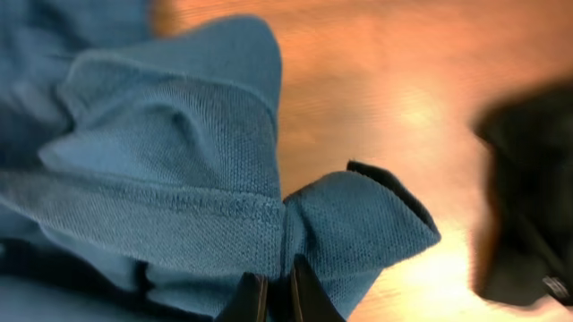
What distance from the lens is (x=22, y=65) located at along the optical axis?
0.669 ft

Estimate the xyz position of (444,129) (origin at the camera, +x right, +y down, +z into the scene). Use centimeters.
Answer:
(14.9, -2.9, 26.7)

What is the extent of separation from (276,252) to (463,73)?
0.267 meters

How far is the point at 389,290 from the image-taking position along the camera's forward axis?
0.276 metres

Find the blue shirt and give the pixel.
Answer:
(179, 179)

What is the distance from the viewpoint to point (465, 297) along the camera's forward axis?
0.282m

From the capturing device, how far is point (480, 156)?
27.3cm

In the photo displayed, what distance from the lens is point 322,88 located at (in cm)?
25.6

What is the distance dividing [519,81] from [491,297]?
20.9 centimetres

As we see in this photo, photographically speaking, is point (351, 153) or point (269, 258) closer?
point (269, 258)

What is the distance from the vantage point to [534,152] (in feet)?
0.810

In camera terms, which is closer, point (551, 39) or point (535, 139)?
point (535, 139)

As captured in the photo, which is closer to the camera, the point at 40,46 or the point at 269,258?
the point at 269,258

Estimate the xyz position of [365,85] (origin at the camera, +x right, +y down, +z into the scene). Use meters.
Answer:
(0.073, -0.067, 0.260)

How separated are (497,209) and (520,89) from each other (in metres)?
0.115

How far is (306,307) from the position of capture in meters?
0.059

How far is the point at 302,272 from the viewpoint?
0.248 feet

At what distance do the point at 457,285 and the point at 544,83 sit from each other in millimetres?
210
